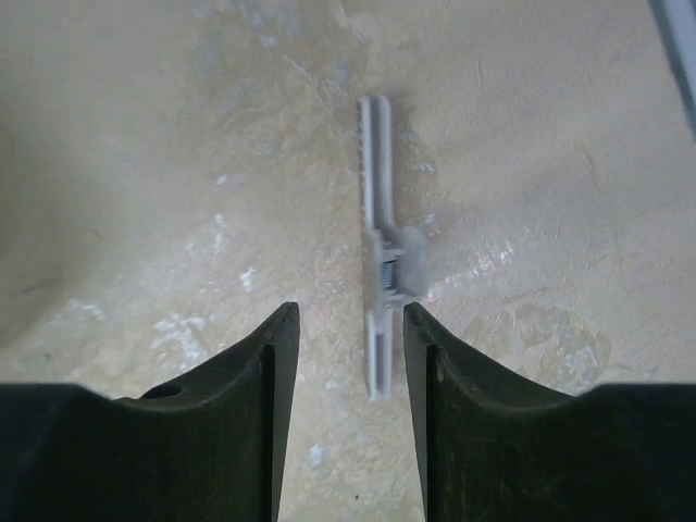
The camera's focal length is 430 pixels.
Question: What is the distance between the camera and the grey clip located at (381, 272)?
Answer: 8.5 inches.

Question: Is it more than 14 inches from the camera to the spot at pixel (642, 29)? Reply YES or NO.
Answer: NO.

Question: Estimate how far the grey clip located at (381, 272) lies from the spot at pixel (616, 223) in the physical scene.
Answer: 4.6 inches.

